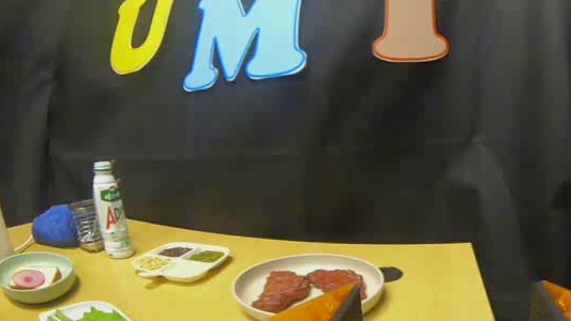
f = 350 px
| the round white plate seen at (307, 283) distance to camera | 18.1 in |
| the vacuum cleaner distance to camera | not in view |
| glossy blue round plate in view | 0 |
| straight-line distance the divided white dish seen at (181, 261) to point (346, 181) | 15.0 in |
